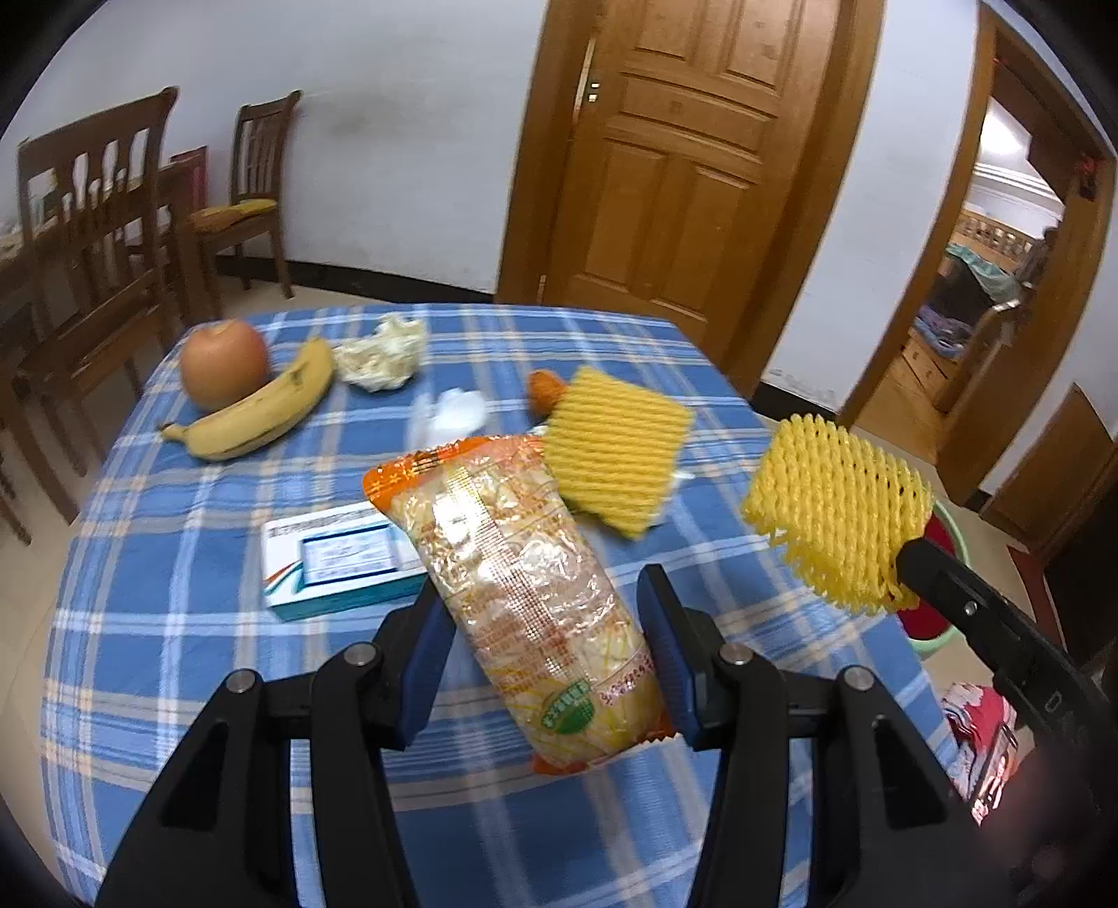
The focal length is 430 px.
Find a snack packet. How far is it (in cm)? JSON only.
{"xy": [557, 641], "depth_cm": 9.4}
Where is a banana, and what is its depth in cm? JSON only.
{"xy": [265, 414], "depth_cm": 22.1}
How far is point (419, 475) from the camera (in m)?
0.112
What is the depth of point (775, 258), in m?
1.167
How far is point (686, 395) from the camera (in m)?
0.372
